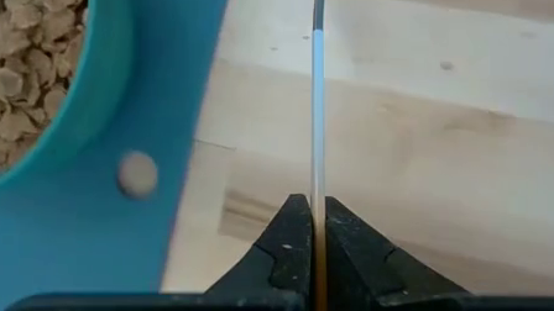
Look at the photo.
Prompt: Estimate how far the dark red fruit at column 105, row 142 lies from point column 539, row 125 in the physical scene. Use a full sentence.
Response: I'd need a view that shows the dark red fruit, and this one doesn't.

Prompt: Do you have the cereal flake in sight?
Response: Yes

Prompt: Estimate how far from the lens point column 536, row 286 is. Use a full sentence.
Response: The camera's distance to point column 536, row 286 comes out to 17.4cm.

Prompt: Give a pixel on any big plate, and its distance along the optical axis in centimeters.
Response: I can't spot any big plate.

